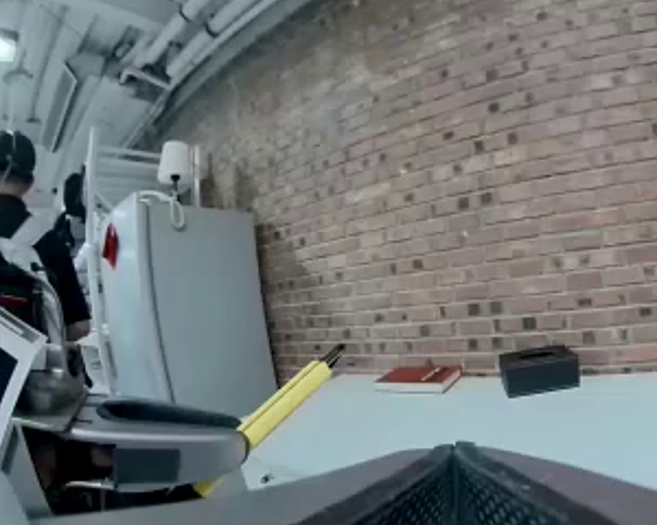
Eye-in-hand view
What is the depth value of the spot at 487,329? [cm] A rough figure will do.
The distance between the lens and the spot at 487,329 is 92 cm.
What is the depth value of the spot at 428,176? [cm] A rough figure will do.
The distance between the lens and the spot at 428,176 is 107 cm.
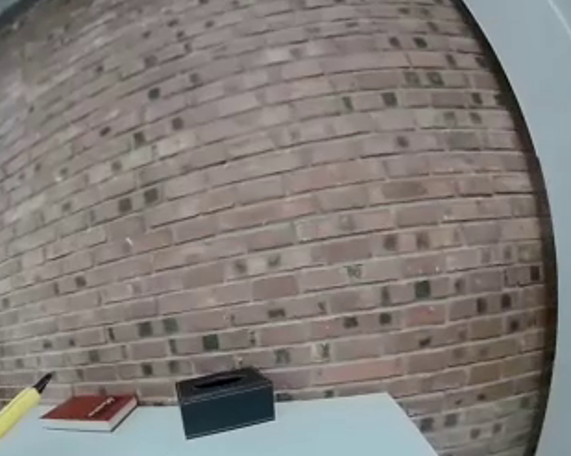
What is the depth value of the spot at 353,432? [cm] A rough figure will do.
The distance between the lens and the spot at 353,432 is 45 cm.
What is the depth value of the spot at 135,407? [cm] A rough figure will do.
The distance between the lens and the spot at 135,407 is 57 cm.
